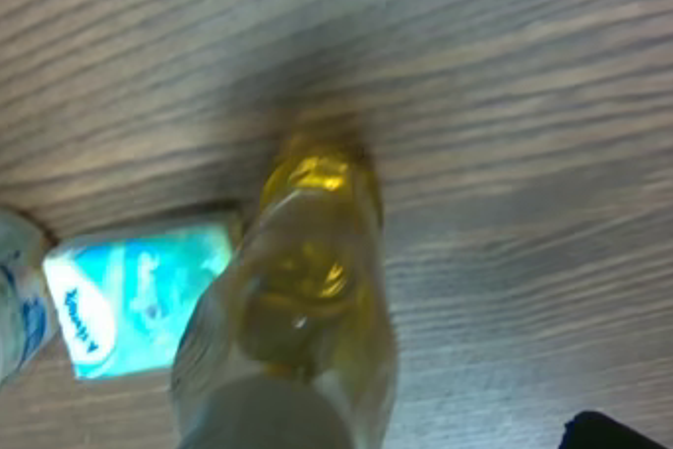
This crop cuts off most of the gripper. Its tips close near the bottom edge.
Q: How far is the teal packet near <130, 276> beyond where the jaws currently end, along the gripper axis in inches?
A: 5.1
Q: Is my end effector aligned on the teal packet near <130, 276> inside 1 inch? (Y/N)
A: N
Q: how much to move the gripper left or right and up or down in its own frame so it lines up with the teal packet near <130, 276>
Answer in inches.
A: 1.8 to the left and 1.9 down
